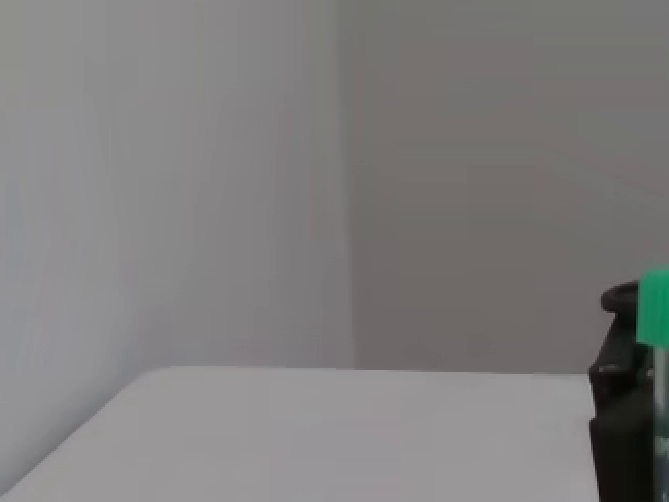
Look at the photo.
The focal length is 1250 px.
further back: the surface at [573, 482] or the surface at [527, 184]	surface at [527, 184]
distance camera to the surface at [313, 173] (centimeters)	101.0
d(the surface at [377, 149], the surface at [573, 482]) (centimeters)	51.5
the surface at [167, 247] or the surface at [437, 260] farther away	surface at [437, 260]
viewer distance to the surface at [377, 149] (centimeters)	106.3
viewer distance to the surface at [346, 122] (centimeters)	106.5
